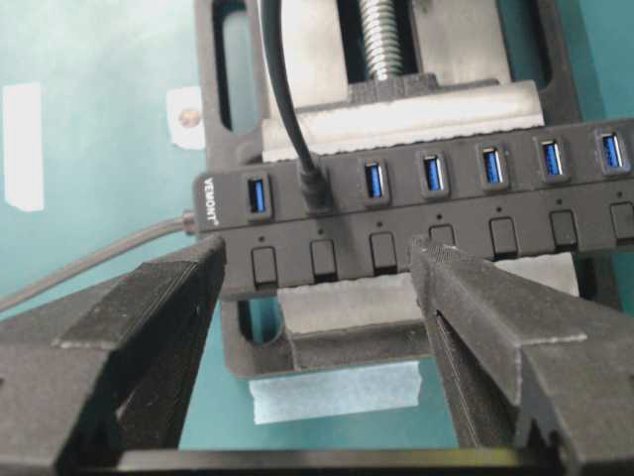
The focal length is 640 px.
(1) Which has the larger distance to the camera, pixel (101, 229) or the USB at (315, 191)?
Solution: pixel (101, 229)
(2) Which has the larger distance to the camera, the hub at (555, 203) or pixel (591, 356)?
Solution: hub at (555, 203)
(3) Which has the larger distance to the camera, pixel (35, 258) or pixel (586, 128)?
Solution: pixel (35, 258)
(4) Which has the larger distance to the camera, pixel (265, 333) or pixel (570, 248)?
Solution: pixel (265, 333)
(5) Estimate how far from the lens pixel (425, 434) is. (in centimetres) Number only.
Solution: 26.1
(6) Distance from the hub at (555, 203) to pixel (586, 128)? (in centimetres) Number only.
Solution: 3.0
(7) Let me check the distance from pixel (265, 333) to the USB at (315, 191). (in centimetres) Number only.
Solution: 8.7
